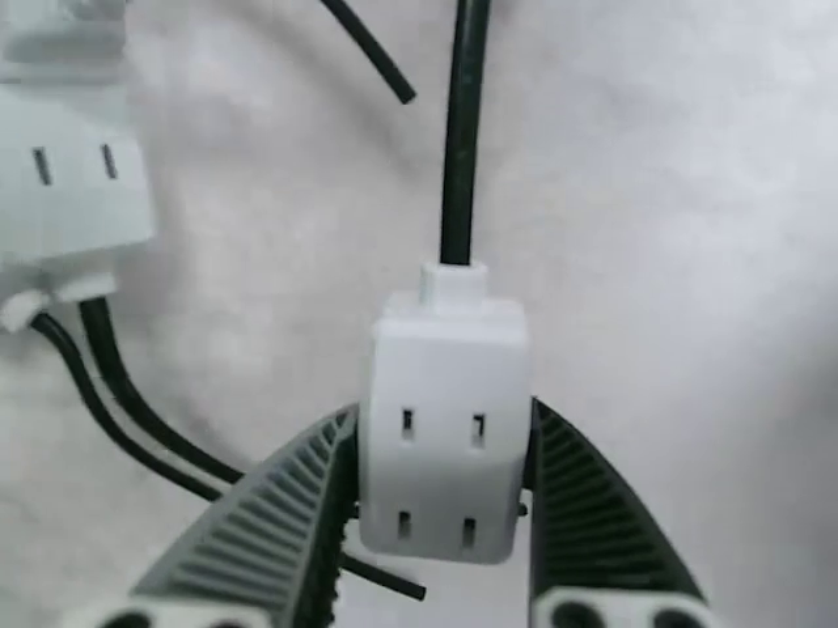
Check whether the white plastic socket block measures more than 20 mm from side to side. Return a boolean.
True
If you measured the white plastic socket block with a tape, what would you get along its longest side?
Around 56 mm.
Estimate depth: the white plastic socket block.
Around 109 mm.
